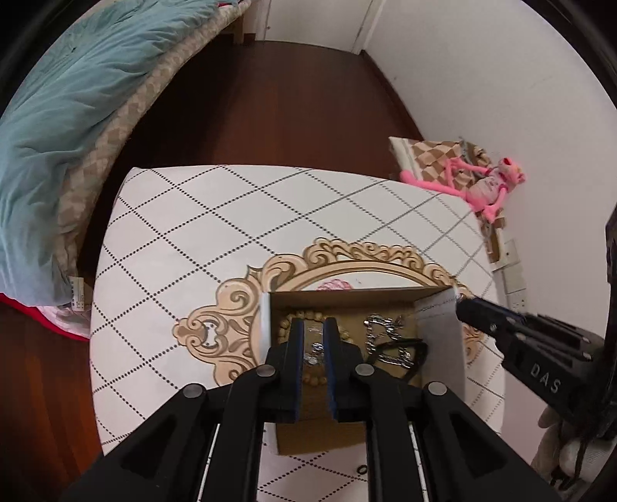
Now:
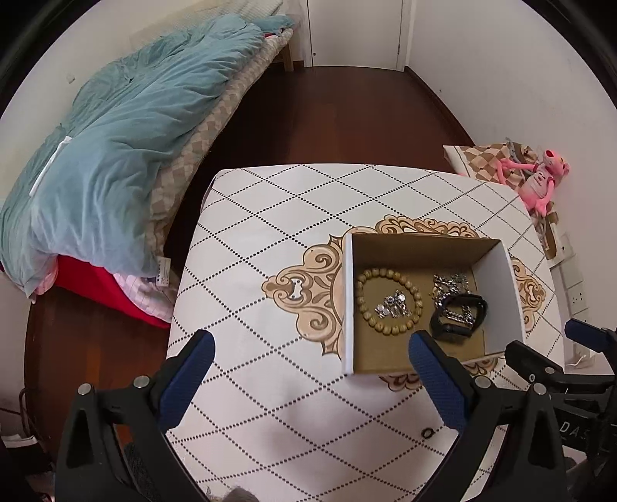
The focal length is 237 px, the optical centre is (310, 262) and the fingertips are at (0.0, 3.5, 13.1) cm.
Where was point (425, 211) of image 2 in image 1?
[365, 232]
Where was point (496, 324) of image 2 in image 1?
[436, 371]
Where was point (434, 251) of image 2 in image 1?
[372, 297]
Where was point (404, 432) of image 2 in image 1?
[339, 471]
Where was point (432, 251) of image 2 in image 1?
[369, 297]
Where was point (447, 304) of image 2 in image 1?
[383, 348]
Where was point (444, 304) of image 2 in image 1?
[378, 349]
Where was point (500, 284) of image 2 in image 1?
[445, 331]
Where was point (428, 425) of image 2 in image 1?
[363, 463]
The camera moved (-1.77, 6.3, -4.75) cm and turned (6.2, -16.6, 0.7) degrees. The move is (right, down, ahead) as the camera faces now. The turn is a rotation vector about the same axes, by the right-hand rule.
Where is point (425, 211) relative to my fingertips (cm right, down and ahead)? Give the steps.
Match in image 1: (365, 232)
Lens distortion: too large to triangulate
Estimated depth: about 29.8 cm
Right of the camera: about 16.2 cm
Down from the camera: about -7.1 cm
Offset = (right, down, depth) - fingertips = (16.2, -7.1, 29.8) - (0.0, 3.5, 13.1) = (16.2, -10.6, 16.7) cm
Would closing now pinch that exact spot? no
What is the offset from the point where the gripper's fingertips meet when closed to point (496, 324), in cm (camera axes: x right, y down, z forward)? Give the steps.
Match in image 1: (436, 371)
Lens distortion: too large to triangulate
Estimated depth: about 19.4 cm
Right of the camera: about 20.5 cm
Down from the camera: about 6.9 cm
Offset = (right, down, depth) - fingertips = (20.5, 6.9, 19.4) - (0.0, 3.5, 13.1) = (20.5, 3.4, 6.3) cm
Would closing now pinch that exact spot? no
